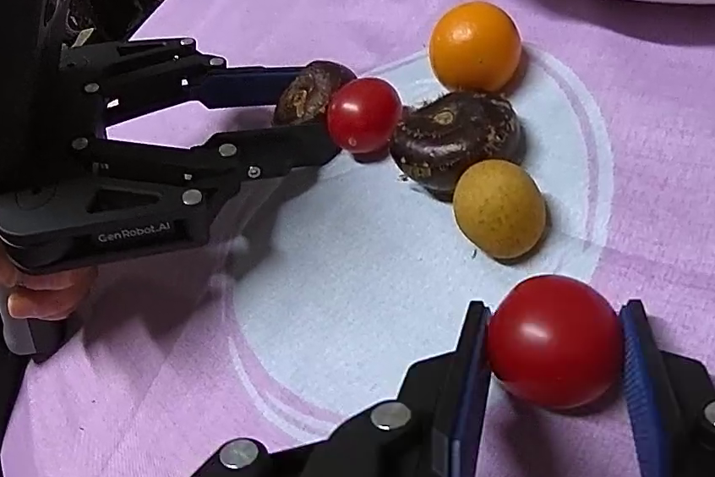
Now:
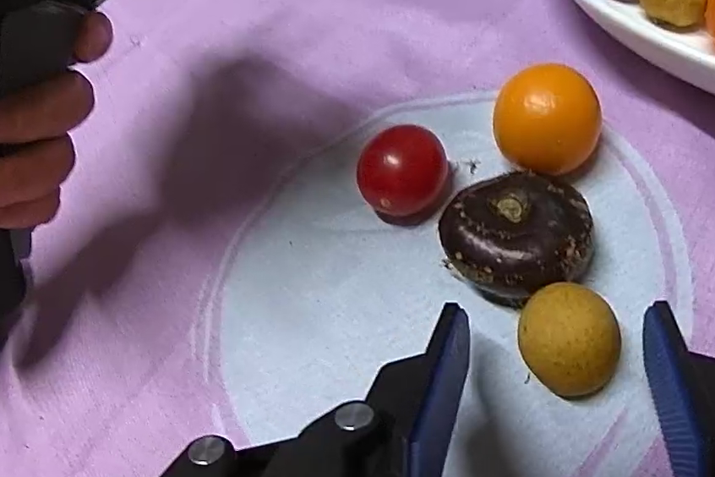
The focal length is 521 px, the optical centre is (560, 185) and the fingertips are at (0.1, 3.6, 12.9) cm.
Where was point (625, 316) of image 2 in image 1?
[553, 188]
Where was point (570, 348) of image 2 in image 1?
[488, 204]
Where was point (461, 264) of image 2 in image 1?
[407, 167]
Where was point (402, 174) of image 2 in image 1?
[362, 116]
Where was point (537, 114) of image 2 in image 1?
[459, 41]
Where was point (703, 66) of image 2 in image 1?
out of view
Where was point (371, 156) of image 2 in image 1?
[335, 107]
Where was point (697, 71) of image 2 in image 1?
out of view
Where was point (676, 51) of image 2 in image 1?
out of view
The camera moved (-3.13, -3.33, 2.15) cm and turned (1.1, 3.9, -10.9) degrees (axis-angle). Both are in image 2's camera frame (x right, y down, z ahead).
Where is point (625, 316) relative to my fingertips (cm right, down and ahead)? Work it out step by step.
In image 1: (553, 188)
Lens distortion: small
Corrected for the turn = (553, 188) rotated by (-1.1, -3.9, 10.9) degrees = (516, 193)
Shift in y = 193 - 316 = -123 px
Pixels from centre = 193 - 185 = 8 px
Depth = (focal length * move down - pixels from centre * move ahead) / shift = (521 * (-3.33) - 8 * 2.15) / (-123) = (-1734.93 - 17.2) / (-123) = -1752.13 / (-123) = 14.2 cm
Right of the camera = (x - centre x) * depth / focal length = (625 - 560) * 14.2 / 521 = 1.8 cm
Down from the camera = (y - centre y) * depth / focal length = (316 - 185) * 14.2 / 521 = 3.6 cm
Offset = (right, down, depth) - fingertips = (1.8, 3.6, 14.2) - (0.1, 3.6, 12.9) = (1.7, 0.0, 1.3) cm
Is that point where the fingertips would close? maybe
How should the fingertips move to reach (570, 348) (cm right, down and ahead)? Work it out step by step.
In image 1: (488, 204)
Lens distortion: small
Corrected for the turn = (488, 204) rotated by (-1.1, -3.9, 10.9) degrees = (448, 197)
Shift in y = 197 - 348 = -151 px
Pixels from centre = 197 - 185 = 12 px
Depth = (focal length * move down - pixels from centre * move ahead) / shift = (521 * (-3.33) - 12 * 2.15) / (-151) = (-1734.93 - 25.8) / (-151) = -1760.73 / (-151) = 11.7 cm
Right of the camera = (x - centre x) * depth / focal length = (570 - 560) * 11.7 / 521 = 0.2 cm
Down from the camera = (y - centre y) * depth / focal length = (348 - 185) * 11.7 / 521 = 3.7 cm
Offset = (right, down, depth) - fingertips = (0.2, 3.7, 11.7) - (0.1, 3.6, 12.9) = (0.1, 0.1, -1.2) cm
Is that point where the fingertips would close? yes
